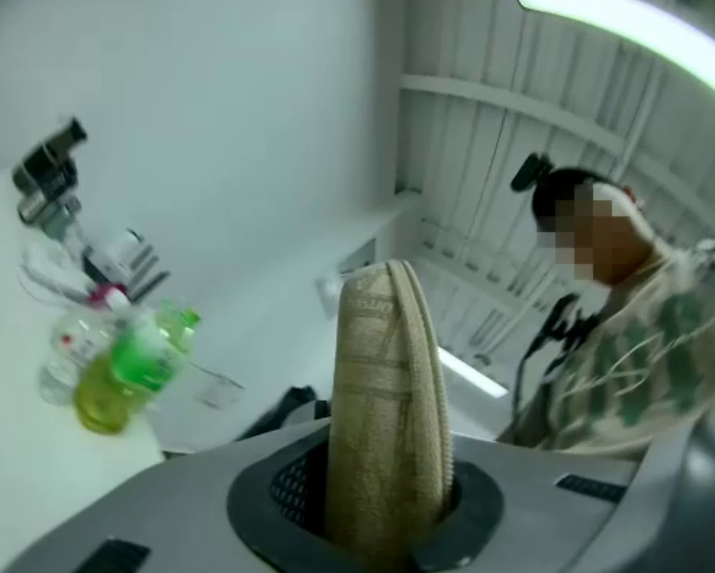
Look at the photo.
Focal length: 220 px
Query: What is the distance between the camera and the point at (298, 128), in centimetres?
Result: 97.6 centimetres
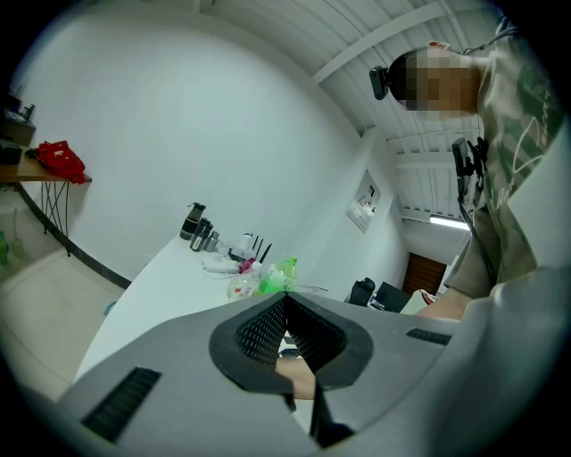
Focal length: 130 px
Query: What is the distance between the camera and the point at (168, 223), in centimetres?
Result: 82.8 centimetres
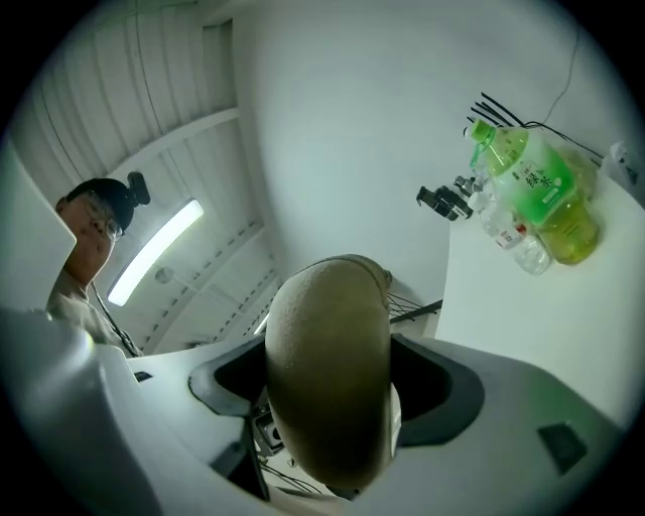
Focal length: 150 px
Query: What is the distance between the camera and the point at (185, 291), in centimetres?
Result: 170.2 centimetres
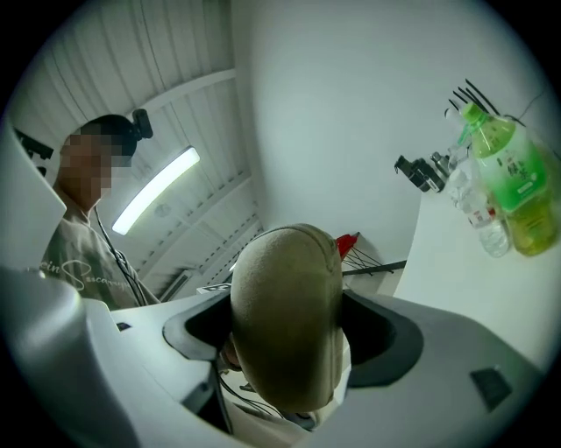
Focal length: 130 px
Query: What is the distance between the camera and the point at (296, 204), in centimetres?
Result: 200.1 centimetres
